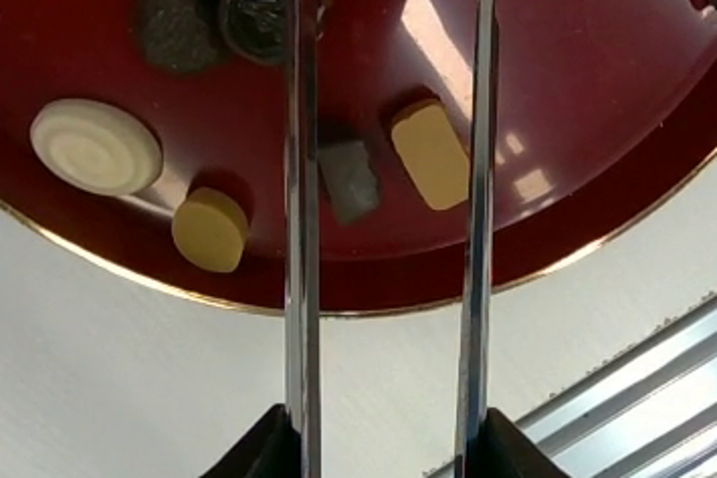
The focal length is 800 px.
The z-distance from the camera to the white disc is 9.3 inches.
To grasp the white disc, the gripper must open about 1.0 inches.
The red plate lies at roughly 10.0 inches from the camera.
